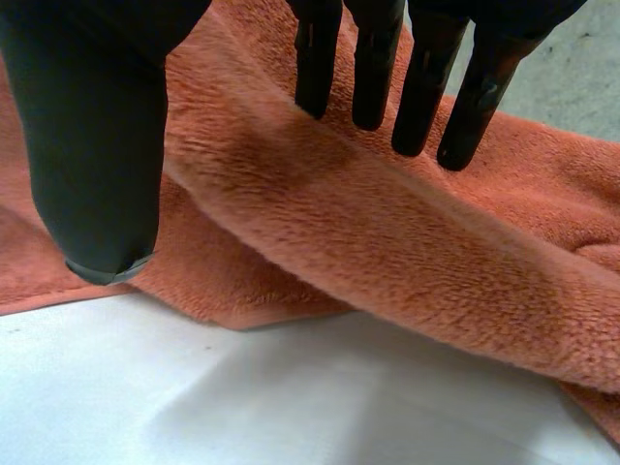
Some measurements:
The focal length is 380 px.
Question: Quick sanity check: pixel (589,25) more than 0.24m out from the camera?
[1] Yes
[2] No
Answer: 1

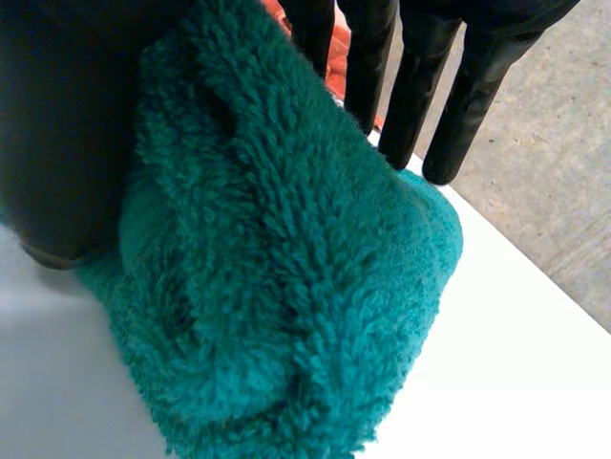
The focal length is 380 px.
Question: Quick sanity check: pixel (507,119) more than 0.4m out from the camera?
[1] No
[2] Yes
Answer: 2

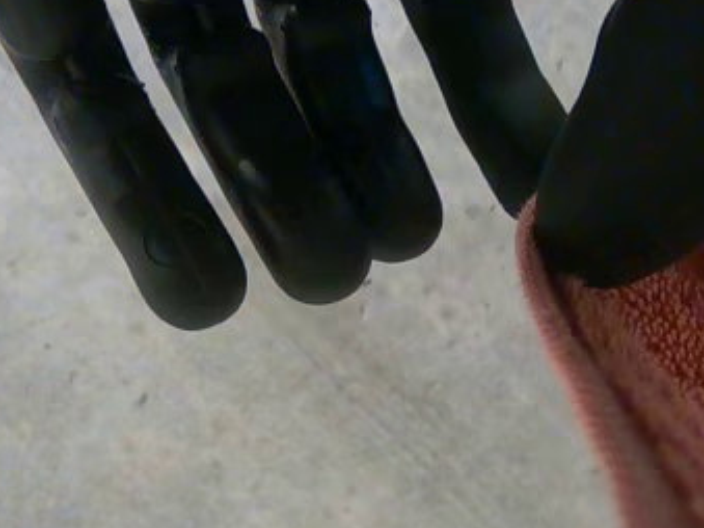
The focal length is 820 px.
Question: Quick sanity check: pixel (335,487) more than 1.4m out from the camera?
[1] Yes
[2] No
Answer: 2

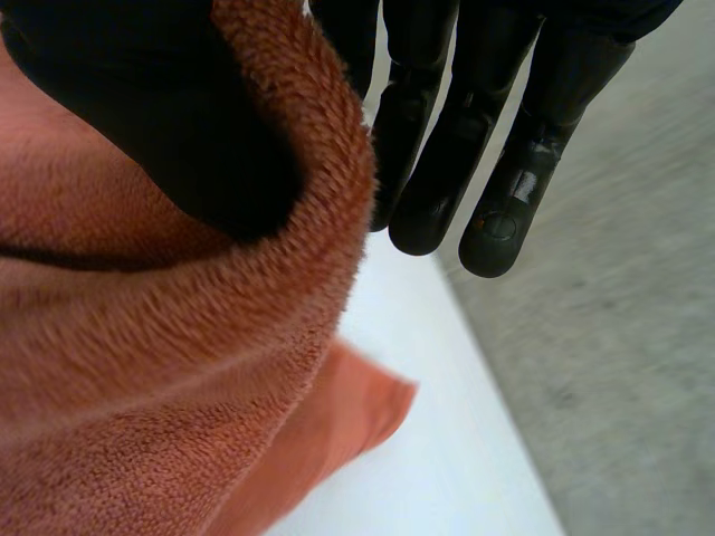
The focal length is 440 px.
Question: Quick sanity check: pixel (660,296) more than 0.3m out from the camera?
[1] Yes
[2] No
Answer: 1

